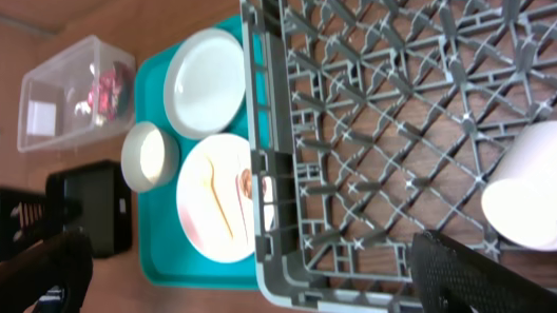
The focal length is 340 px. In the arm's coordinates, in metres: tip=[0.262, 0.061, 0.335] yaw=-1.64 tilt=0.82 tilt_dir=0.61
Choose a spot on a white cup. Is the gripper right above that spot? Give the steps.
White cup: pixel (536, 197)
Spot straight below the gripper: (424, 199)
Gap right in the image ≈ 0.084 m
Gap up in the image ≈ 0.009 m
Image right, in the arm's axes = (cos(yaw), sin(yaw)) = (cos(-1.64), sin(-1.64)) = (-0.069, -0.998)
Image up, in the arm's axes = (-sin(yaw), cos(yaw)) = (0.998, -0.069)
Move = gap right × image right + gap up × image up = 0.084 × (-0.069, -0.998) + 0.009 × (0.998, -0.069) = (0.003, -0.084) m
Goal = tip + move = (0.262, 0.061) + (0.003, -0.084) = (0.265, -0.023) m
Distance to move = √(0.003² + (-0.084)²) = 0.084 m
Lined up (within 0.02 m)? 0.084 ≥ 0.02, so no
